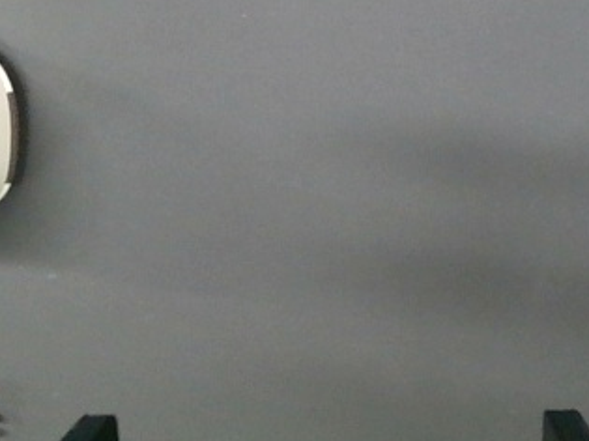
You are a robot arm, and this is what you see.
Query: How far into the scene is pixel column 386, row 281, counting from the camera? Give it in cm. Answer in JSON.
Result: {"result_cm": 56.3}
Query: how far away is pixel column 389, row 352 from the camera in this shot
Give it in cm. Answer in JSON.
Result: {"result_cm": 58.6}
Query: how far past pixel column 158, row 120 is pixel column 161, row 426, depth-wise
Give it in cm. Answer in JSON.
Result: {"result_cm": 10.4}
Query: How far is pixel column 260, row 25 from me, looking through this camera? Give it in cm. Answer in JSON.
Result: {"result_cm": 50.5}
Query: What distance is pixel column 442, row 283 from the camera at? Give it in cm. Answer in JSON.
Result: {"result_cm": 55.6}
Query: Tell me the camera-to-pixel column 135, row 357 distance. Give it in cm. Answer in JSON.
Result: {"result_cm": 62.5}
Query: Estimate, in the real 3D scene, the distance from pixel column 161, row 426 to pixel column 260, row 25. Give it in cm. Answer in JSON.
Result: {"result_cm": 35.6}
